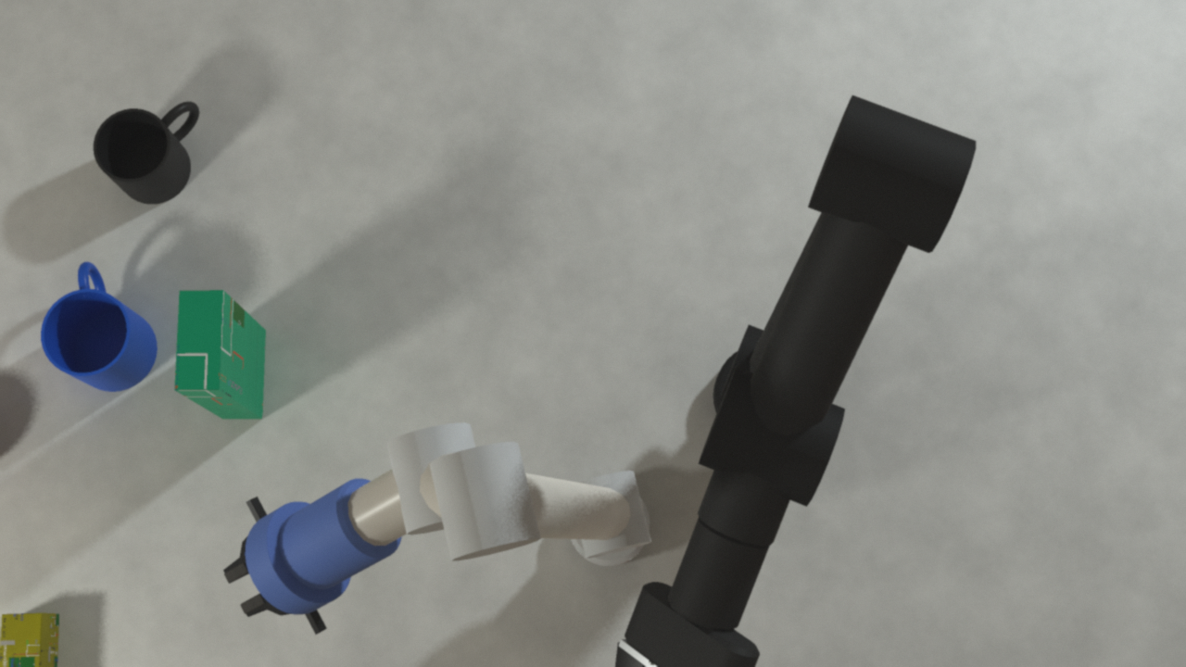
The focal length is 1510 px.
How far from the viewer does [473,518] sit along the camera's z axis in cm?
94.9

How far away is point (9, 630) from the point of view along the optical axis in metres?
1.395

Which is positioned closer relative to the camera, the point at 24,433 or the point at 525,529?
the point at 525,529

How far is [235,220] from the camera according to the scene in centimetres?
152.2

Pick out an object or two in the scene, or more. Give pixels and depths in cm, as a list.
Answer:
- mug (144, 150): 153.3 cm

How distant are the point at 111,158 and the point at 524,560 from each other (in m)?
0.572

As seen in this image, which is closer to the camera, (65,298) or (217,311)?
(217,311)

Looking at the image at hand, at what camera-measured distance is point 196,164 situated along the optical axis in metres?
1.534

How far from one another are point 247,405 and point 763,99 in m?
0.599

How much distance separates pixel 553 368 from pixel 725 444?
0.498m

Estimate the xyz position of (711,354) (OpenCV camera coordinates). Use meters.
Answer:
(0.117, 0.021, 1.494)

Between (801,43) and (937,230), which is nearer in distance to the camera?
(937,230)

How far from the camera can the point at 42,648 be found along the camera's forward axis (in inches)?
54.94

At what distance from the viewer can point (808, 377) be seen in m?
0.979

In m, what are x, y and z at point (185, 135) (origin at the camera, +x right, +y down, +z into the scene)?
(-0.409, -0.199, 1.521)

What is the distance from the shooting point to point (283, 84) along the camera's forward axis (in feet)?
5.088

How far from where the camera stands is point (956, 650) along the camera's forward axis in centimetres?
143.6

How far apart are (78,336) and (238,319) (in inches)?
8.49
